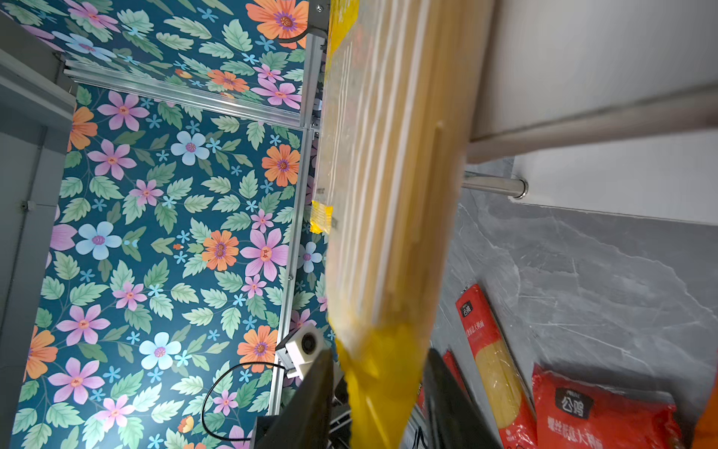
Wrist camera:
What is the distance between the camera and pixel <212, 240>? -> 70.9 centimeters.
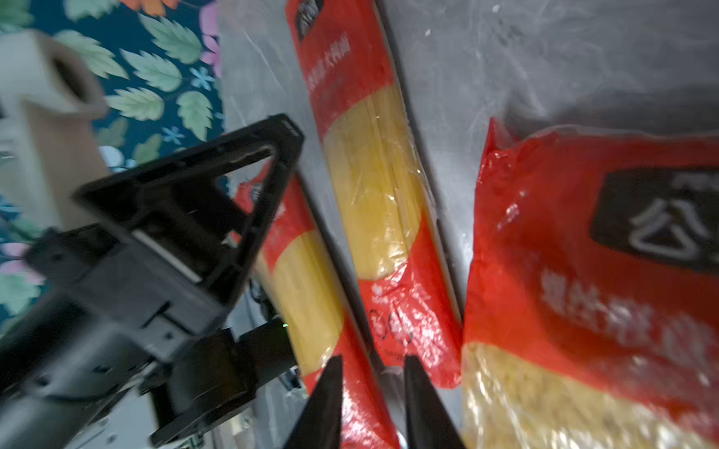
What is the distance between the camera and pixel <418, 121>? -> 17.7 centimeters.
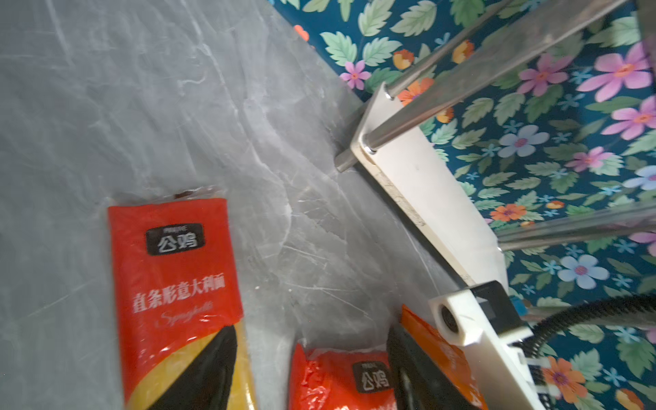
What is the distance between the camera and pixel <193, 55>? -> 27.3 centimeters.
